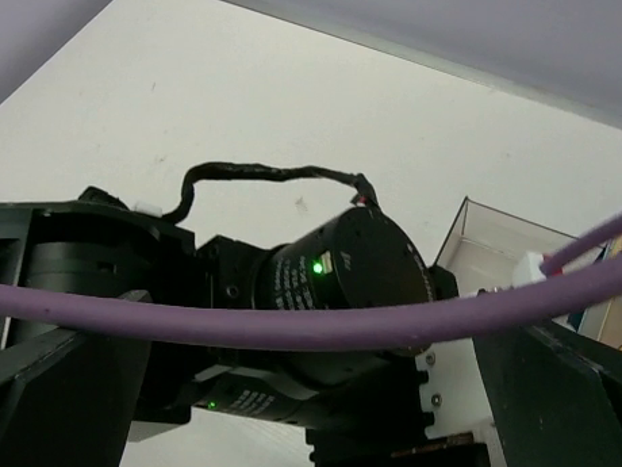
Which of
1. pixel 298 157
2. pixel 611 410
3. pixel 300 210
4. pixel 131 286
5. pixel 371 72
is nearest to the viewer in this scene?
pixel 611 410

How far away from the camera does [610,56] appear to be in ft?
1.898

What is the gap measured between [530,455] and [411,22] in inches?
26.42

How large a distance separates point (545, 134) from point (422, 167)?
5.90 inches

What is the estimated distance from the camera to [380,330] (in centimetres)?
9.3

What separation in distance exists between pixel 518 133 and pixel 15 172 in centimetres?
62.7

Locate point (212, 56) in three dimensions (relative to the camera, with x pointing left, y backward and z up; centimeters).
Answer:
(13.8, -74.6, 25.0)

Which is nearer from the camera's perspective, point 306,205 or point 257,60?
point 306,205

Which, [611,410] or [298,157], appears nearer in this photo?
[611,410]

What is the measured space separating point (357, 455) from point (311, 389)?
9.6 cm

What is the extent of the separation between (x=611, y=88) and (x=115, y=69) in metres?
0.647

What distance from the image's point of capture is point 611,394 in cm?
7.9

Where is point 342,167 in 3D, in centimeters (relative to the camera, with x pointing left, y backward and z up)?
(-3.7, -61.7, 7.7)

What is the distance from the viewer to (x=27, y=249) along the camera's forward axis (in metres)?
0.175

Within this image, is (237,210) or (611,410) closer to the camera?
(611,410)

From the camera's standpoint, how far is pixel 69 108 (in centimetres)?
72.4

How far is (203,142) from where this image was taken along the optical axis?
66.5 cm

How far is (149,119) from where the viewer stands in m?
0.696

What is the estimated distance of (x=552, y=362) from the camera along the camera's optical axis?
3.83 inches

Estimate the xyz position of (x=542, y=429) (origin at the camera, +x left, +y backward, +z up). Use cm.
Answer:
(-4.5, -10.2, -3.8)

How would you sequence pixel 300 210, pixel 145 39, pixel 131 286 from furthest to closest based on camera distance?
pixel 145 39
pixel 300 210
pixel 131 286

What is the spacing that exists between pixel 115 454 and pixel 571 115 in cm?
64.3

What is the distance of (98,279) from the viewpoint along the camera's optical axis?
6.91 inches
